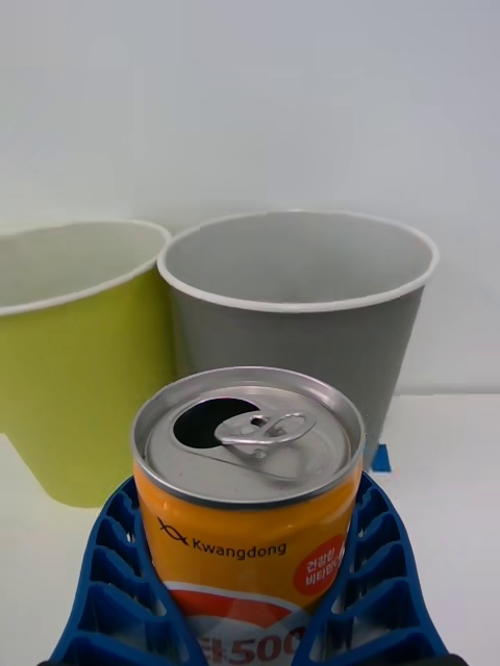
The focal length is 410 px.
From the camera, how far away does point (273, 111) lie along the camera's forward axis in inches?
14.19

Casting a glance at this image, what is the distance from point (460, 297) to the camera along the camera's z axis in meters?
0.431

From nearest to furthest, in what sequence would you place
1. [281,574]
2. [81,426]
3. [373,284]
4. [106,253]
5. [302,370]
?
[281,574], [302,370], [81,426], [373,284], [106,253]

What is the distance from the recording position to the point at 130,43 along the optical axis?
346 millimetres

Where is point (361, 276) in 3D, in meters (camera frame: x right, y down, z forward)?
(0.109, -0.056, 0.383)

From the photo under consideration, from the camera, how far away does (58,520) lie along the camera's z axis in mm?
383

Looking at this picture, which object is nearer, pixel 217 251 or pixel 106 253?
pixel 217 251

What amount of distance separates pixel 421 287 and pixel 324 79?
0.214 meters

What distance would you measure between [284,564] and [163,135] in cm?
38.6

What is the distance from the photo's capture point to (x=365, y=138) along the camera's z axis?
0.362m

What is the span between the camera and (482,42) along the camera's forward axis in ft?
1.050

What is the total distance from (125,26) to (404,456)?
47.5 cm

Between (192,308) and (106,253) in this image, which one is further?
(106,253)

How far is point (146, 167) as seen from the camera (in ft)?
1.295

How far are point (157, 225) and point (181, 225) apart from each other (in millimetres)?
25

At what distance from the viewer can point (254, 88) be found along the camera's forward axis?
0.353m

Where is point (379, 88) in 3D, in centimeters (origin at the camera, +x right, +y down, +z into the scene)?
(11.4, -21.0, 34.4)
